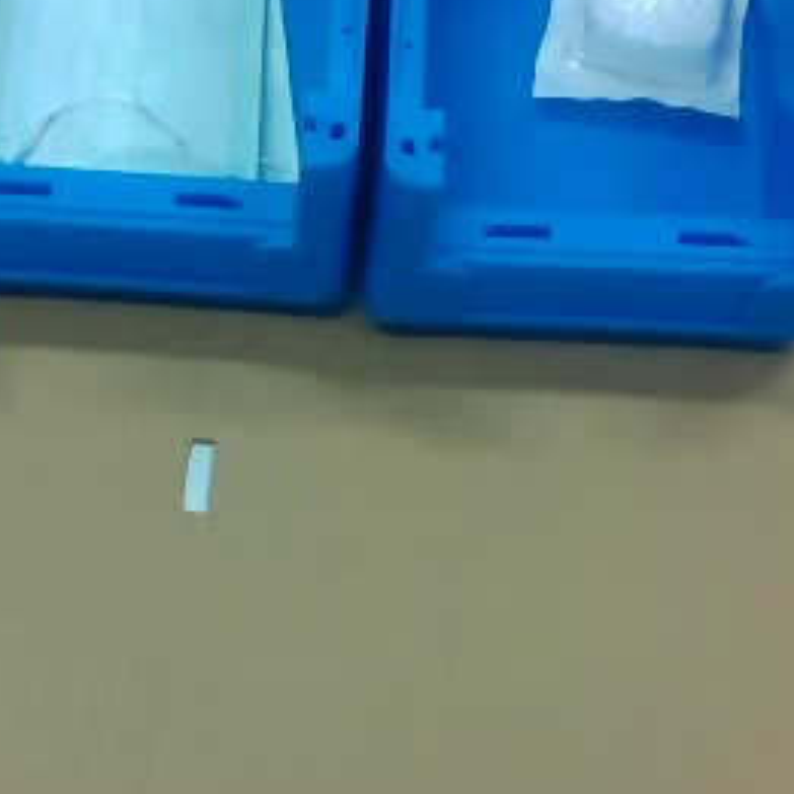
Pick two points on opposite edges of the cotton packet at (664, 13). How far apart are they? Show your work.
Real size ~ 6.6 cm
Endpoints: (555, 1), (742, 23)
Apparent size = sqrt((742 - 555)**2 + (23 - 1)**2) = 188 px
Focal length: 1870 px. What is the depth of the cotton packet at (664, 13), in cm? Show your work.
Distance = focal length * real size / apparent size = 1870 * 6.6 / 188 = 65.6 cm
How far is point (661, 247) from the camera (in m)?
0.577
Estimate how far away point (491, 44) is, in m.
0.676
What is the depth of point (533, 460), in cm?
60.5
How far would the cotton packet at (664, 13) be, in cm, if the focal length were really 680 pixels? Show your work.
Distance = focal length * real size / apparent size = 680 * 6.6 / 188 = 23.9 cm
